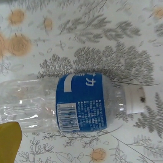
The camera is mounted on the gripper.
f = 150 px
Distance from the claw tips to the blue-labelled bottle at (69,104) is estimated at 52 millimetres.
